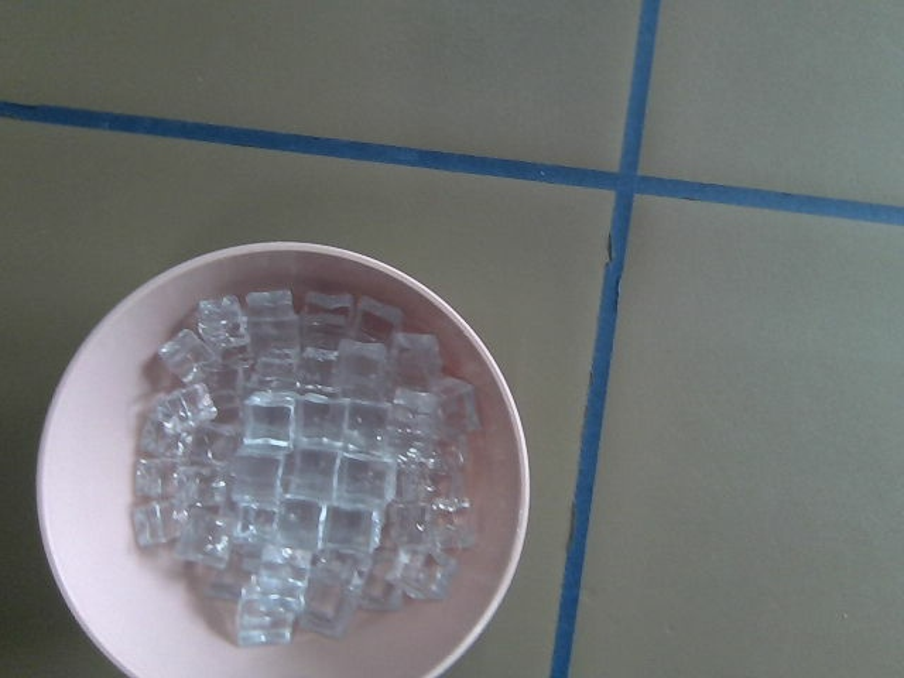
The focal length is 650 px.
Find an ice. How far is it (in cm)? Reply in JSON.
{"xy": [187, 356], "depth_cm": 31.1}
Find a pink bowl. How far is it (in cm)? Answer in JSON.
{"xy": [133, 599], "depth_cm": 29.7}
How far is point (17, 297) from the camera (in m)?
0.37
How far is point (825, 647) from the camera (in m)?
0.36
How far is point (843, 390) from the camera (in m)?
0.36
